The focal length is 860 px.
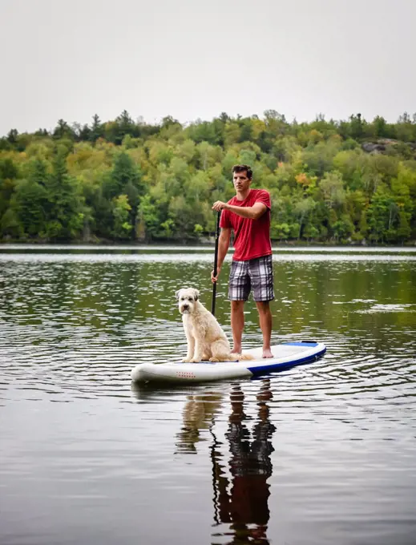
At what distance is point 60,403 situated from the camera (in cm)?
927

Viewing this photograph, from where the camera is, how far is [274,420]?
848 cm

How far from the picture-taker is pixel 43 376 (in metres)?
11.1

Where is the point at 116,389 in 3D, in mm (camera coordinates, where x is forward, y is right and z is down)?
(10109, -1075, 1381)

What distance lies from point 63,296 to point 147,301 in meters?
3.32

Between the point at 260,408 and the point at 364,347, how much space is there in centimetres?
561

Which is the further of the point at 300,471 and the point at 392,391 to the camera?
the point at 392,391

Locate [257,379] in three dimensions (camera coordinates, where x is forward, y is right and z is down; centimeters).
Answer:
(1108, 64, 138)

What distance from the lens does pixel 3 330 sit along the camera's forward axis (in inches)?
651

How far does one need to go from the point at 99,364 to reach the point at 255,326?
632 centimetres

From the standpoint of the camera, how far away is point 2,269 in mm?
46406

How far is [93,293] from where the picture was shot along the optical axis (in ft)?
90.9

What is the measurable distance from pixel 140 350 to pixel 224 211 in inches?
136

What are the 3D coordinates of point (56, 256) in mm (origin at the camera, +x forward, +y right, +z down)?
(77312, -13624, -1478)

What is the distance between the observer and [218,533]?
5.38 m

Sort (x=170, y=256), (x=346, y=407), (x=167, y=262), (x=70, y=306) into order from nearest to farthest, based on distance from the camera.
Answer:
(x=346, y=407) → (x=70, y=306) → (x=167, y=262) → (x=170, y=256)

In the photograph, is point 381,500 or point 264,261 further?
point 264,261

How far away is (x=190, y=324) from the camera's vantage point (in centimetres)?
1094

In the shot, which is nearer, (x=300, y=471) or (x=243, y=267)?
(x=300, y=471)

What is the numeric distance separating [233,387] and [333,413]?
195cm

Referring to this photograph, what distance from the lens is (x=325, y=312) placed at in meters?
21.4

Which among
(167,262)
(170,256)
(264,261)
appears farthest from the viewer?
(170,256)

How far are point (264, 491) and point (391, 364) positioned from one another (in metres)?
6.57
